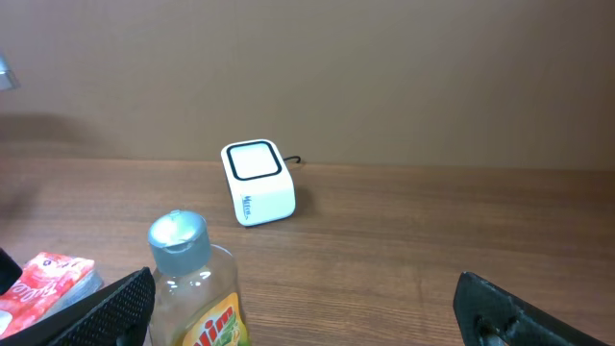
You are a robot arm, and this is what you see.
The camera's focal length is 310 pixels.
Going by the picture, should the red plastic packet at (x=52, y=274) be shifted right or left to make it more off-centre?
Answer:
Left
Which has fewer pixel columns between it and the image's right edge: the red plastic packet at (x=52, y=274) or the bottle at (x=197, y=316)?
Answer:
The bottle
